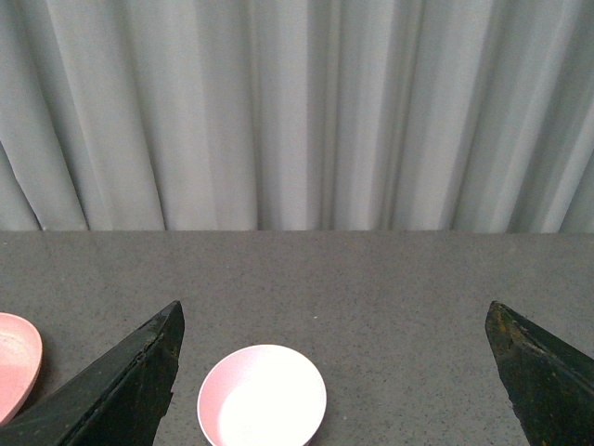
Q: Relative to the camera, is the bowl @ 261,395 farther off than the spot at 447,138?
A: nope
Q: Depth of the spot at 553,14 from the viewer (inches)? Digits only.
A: 20.4
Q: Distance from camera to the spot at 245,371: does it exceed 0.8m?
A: nope
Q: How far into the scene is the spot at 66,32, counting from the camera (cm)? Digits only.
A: 49.2
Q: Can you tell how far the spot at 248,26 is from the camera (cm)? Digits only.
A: 53.5
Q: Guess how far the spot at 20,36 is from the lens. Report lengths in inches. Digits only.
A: 20.3
